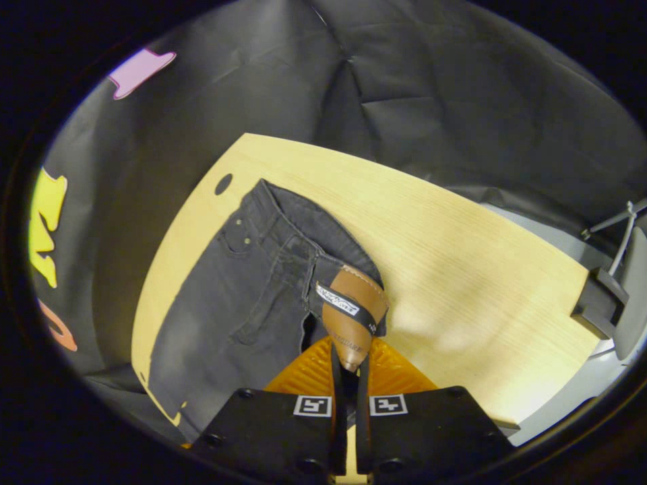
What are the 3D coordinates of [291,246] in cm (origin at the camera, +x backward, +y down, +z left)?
(-22.4, 0.5, 3.4)

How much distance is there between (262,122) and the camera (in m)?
0.480

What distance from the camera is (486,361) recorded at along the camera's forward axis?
0.347 ft

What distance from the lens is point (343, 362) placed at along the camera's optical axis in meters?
0.103

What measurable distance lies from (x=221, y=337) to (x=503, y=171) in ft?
3.389

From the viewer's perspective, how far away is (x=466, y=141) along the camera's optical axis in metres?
0.561

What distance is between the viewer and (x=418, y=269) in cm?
16.6

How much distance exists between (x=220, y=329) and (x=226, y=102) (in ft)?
1.807

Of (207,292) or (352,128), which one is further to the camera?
(352,128)

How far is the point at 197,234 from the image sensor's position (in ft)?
1.197

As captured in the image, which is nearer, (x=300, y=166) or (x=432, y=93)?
(x=300, y=166)

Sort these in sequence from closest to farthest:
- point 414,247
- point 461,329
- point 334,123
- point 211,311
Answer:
point 461,329
point 414,247
point 211,311
point 334,123

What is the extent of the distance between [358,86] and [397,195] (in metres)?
0.594

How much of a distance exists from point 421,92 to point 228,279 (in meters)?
0.721

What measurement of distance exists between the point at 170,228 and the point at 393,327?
22.45 inches

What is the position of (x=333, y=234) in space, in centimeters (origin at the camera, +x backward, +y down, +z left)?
(-20.8, -0.8, -1.0)

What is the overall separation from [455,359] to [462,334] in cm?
2.4

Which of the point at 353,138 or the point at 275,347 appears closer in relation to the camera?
the point at 275,347

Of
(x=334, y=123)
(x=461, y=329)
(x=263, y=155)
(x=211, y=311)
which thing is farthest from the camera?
(x=334, y=123)

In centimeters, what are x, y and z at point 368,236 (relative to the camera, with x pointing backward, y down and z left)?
(-20.0, -0.7, -4.3)

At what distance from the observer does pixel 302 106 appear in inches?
20.04

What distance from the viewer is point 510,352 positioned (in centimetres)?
9.8

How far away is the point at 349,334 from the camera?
0.370 ft
